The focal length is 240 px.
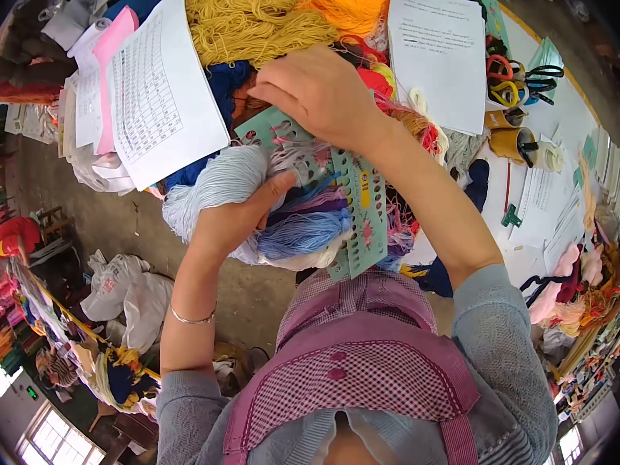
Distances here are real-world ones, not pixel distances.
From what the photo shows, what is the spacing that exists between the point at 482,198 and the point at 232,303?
4.738 feet

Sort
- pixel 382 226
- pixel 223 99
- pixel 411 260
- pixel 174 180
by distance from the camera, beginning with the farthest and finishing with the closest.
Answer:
pixel 411 260
pixel 382 226
pixel 174 180
pixel 223 99

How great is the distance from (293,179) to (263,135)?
0.255 ft

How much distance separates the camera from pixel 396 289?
50.7 cm

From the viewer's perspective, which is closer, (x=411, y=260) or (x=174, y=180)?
(x=174, y=180)

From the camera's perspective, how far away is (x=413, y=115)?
343 mm

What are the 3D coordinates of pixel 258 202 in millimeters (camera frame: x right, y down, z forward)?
(-50, -29, 229)

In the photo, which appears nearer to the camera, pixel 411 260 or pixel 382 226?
pixel 382 226

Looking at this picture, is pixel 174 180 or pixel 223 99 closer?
pixel 223 99

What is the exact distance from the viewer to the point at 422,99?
0.385 meters

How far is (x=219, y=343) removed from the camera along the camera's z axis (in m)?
1.641

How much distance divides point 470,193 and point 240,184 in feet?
1.866

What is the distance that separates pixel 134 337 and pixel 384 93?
1.453 meters

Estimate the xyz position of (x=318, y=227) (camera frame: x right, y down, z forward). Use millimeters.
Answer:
(11, -6, 287)

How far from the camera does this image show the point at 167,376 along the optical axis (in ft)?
0.823

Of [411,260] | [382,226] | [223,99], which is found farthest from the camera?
[411,260]

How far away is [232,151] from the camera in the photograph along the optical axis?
221mm

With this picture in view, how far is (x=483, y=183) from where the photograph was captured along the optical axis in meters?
0.485

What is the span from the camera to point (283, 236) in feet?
0.967

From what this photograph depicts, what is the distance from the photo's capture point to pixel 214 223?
0.703 feet

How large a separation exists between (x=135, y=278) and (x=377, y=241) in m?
1.529

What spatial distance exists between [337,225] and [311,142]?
0.105 meters

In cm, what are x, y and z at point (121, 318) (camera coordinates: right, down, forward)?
(-132.0, 61.2, 122.9)
